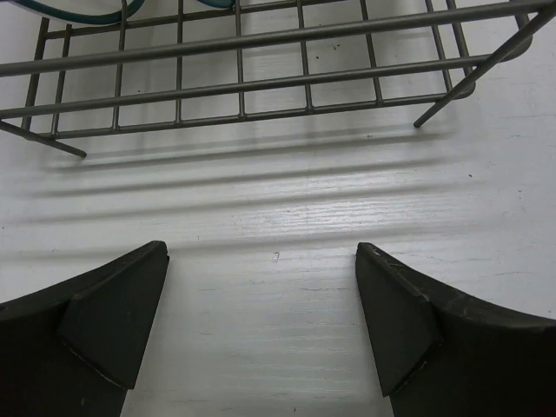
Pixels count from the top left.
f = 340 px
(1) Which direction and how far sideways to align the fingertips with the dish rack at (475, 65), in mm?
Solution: right: 77 millimetres
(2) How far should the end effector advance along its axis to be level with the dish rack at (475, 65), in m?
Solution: roughly 0.034 metres
